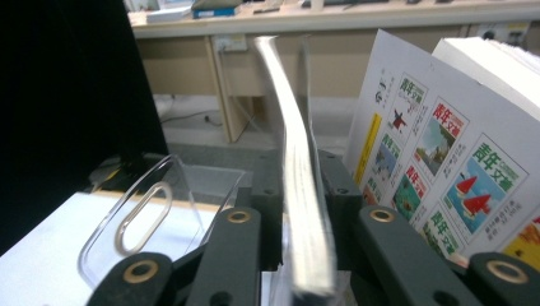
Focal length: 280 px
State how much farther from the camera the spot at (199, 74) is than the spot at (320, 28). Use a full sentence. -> The spot at (199, 74) sits deeper in the scene than the spot at (320, 28), by 32.6 centimetres.
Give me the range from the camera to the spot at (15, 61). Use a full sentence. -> The distance between the lens and the spot at (15, 61) is 105.9 centimetres.
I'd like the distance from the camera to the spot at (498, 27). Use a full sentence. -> The distance between the lens and the spot at (498, 27) is 111.4 centimetres.
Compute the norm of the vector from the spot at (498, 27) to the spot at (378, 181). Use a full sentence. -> The distance from the spot at (498, 27) to the spot at (378, 181) is 136.8 centimetres.
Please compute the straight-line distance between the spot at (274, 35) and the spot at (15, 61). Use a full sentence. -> The direct distance between the spot at (274, 35) and the spot at (15, 61) works out to 106.8 centimetres.
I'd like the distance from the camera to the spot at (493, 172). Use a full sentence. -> Relative to the camera, the spot at (493, 172) sits at a depth of 9.6 centimetres.
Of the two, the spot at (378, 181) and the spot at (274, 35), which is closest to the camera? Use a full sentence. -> Of the spot at (274, 35) and the spot at (378, 181), the one nearer the lens is the spot at (378, 181).
